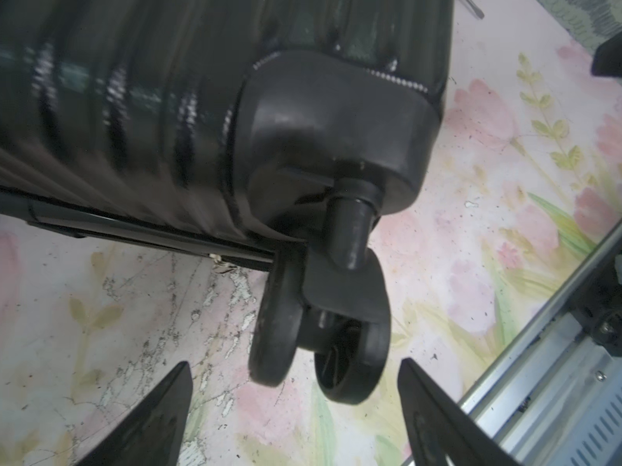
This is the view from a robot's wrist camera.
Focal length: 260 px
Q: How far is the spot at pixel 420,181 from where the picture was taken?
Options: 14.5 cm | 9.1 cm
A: 9.1 cm
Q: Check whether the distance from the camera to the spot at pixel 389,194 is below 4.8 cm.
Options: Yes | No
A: No
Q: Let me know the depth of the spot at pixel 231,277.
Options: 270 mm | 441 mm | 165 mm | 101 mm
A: 270 mm
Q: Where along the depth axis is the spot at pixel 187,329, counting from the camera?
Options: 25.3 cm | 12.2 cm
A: 25.3 cm
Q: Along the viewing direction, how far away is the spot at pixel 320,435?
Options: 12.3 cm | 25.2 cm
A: 25.2 cm
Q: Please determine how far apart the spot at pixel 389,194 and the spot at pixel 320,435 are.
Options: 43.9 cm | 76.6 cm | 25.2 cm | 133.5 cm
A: 25.2 cm
